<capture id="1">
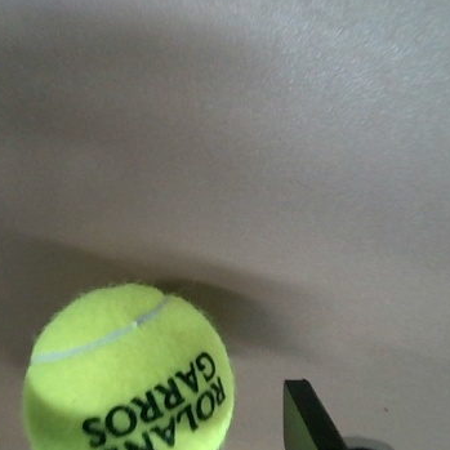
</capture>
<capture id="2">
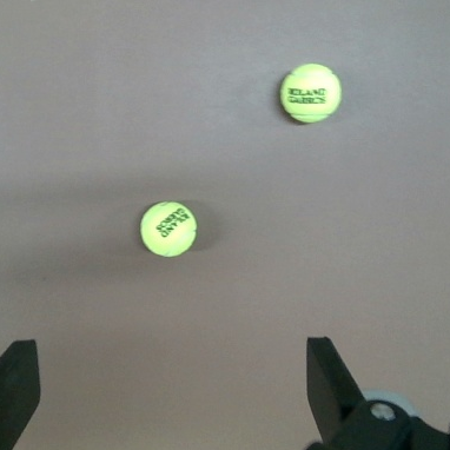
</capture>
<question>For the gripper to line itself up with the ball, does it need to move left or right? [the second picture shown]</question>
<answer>Right</answer>
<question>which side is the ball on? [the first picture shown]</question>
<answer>Left</answer>
